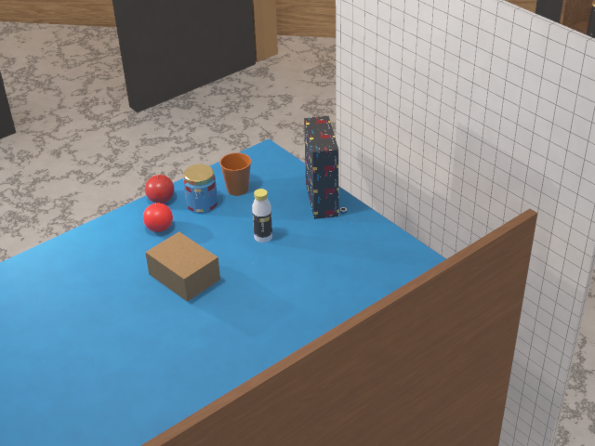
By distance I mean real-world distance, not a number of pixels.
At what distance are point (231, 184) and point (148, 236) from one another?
25.1cm

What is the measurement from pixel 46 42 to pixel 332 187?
3.301 metres

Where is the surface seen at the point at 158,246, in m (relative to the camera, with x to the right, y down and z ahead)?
(-0.316, 0.054, 2.123)

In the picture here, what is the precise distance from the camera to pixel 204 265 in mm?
2068

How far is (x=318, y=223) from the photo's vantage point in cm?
228.3

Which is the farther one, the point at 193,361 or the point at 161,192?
the point at 161,192

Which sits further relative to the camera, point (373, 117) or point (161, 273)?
point (373, 117)

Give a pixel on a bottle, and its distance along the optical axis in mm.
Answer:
(262,216), 2183 mm

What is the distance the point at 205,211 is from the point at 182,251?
0.770ft

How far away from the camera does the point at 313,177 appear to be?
2.217 meters

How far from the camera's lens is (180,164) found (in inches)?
162.42

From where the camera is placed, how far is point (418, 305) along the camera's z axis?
1752 millimetres

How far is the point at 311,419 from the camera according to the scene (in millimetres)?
1703

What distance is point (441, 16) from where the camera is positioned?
221.7cm

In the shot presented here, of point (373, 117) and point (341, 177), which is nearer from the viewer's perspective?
point (373, 117)

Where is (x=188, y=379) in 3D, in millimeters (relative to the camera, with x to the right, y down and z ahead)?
(-222, 318, 1897)

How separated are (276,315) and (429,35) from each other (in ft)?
2.597

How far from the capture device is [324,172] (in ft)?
7.258
